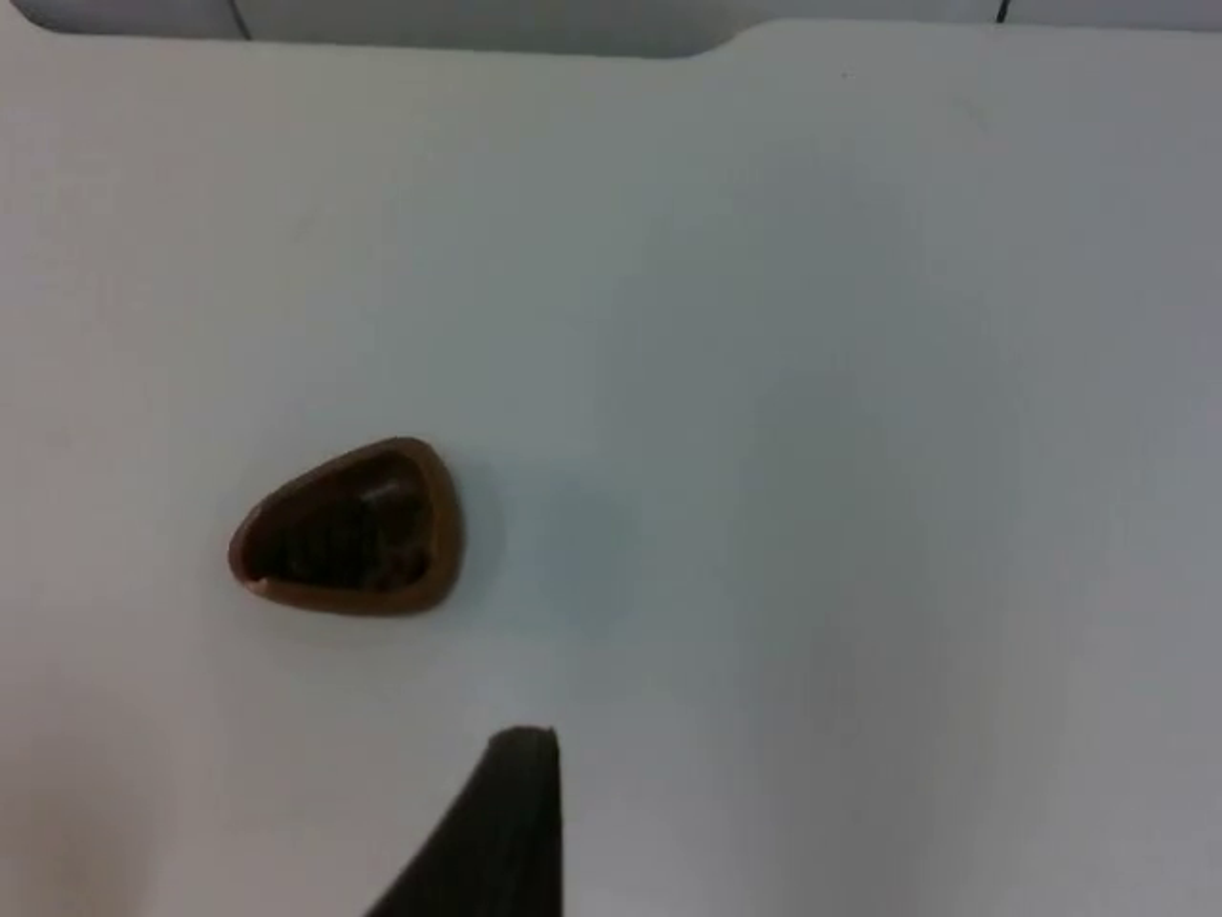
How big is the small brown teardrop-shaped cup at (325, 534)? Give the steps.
True size ≈ 9.5 cm
Edges: (229, 547), (458, 518)
Size in pixels = √((458 - 229)² + (547 - 518)²) = 231 px
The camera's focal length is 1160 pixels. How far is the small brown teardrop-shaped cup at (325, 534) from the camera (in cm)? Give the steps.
Distance from the camera = focal length × true size / size in pixels = 1160 × 9.5 / 231 = 47.7 cm
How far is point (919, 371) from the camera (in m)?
0.512
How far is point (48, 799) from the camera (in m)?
0.470
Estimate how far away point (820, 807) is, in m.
0.445
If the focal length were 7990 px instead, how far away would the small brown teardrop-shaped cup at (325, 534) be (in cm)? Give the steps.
Distance from the camera = focal length × true size / size in pixels = 7990 × 9.5 / 231 = 328.6 cm
